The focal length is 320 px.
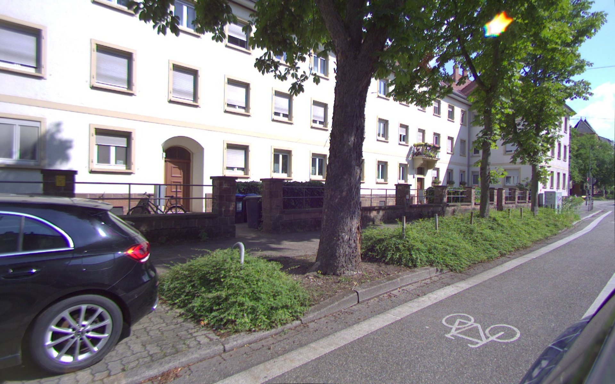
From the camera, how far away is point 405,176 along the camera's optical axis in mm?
25386

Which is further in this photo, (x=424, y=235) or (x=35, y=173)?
(x=35, y=173)

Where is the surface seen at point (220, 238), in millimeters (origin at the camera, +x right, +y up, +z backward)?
(-2187, -1275, -8419)

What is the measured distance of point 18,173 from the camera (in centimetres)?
1038

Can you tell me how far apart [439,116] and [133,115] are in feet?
81.6

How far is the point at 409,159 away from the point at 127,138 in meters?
20.0

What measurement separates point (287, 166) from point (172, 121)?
6562 mm

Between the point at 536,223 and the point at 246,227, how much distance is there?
32.9 ft

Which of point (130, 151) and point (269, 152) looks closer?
point (130, 151)

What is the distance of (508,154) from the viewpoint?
3022 centimetres

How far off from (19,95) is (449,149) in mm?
30402

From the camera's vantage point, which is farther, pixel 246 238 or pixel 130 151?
pixel 130 151

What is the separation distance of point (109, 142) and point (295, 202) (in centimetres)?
755

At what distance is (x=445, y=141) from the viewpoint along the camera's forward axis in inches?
1149

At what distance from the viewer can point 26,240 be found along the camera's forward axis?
2.60 metres

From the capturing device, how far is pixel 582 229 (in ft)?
41.8

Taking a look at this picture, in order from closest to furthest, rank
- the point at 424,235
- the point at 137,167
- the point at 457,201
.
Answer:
the point at 424,235, the point at 137,167, the point at 457,201

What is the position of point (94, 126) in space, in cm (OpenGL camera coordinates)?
(-770, 218, -1169)

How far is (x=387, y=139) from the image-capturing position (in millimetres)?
23492

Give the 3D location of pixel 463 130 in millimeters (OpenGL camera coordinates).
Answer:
(15934, 5556, -31606)

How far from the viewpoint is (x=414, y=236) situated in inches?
254

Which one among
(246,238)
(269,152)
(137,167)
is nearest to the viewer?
(246,238)

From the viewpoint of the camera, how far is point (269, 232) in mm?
9630
